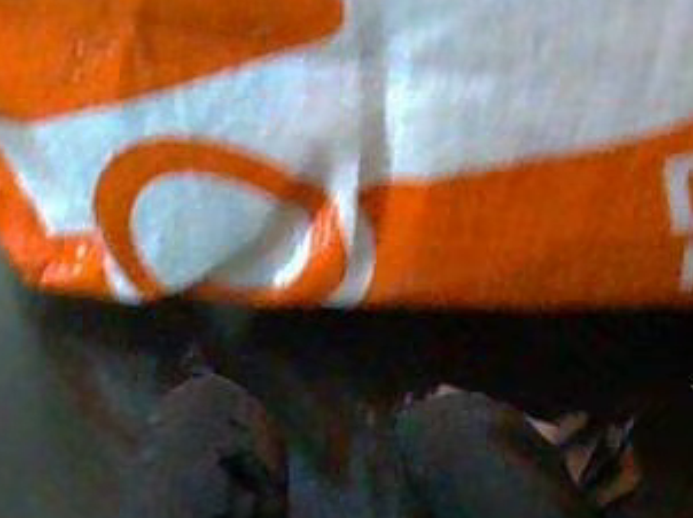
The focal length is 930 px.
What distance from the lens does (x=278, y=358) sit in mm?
216

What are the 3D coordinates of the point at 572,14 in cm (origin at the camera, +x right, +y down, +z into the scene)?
(3.4, -3.6, 14.6)

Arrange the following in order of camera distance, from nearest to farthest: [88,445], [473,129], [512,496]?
[512,496] < [473,129] < [88,445]

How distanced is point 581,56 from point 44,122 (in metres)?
0.101

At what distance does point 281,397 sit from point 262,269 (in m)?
0.031

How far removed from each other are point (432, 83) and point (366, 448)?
3.16 inches

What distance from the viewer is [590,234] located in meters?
0.176

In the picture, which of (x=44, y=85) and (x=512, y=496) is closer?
(x=512, y=496)

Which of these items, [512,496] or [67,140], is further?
[67,140]

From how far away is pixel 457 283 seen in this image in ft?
0.626

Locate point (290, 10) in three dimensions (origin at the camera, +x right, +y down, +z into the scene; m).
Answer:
(-0.010, -0.040, 0.154)

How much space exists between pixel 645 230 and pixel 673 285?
1.7 centimetres

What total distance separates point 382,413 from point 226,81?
81 mm

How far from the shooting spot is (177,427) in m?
0.079

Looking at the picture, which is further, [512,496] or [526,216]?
[526,216]

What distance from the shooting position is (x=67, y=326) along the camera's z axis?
0.229 m

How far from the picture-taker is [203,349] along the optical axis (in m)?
0.220

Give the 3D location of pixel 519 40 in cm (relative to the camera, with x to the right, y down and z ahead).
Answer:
(2.7, -3.4, 15.1)

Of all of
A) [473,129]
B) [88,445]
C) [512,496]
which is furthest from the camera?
[88,445]

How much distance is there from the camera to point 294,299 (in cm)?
20.5

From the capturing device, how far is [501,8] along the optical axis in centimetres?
14.8

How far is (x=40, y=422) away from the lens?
0.685 ft
